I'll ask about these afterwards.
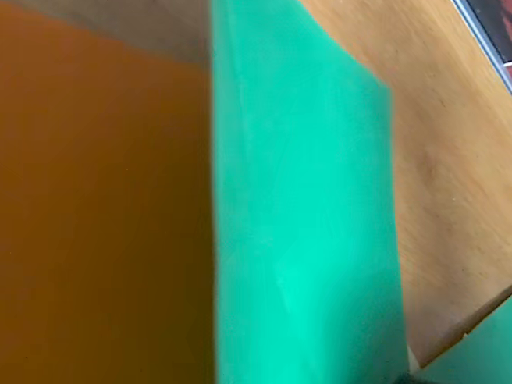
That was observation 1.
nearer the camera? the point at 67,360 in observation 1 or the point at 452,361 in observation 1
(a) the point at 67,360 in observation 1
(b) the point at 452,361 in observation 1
(a)
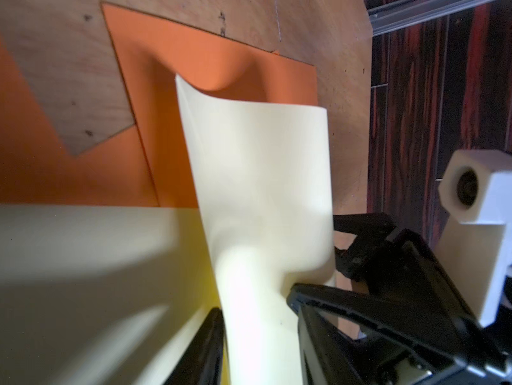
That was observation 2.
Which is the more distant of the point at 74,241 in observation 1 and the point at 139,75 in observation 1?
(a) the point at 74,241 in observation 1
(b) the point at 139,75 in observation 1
(b)
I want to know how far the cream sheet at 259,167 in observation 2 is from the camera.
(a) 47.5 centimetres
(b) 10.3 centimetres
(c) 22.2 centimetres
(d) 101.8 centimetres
(b)
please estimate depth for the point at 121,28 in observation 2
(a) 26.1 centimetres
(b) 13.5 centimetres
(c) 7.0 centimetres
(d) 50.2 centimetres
(c)
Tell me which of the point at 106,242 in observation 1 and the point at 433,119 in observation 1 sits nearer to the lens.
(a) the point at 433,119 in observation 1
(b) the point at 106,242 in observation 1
(b)
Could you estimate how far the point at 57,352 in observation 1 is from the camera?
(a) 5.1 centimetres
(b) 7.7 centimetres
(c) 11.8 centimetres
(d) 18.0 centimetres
(c)
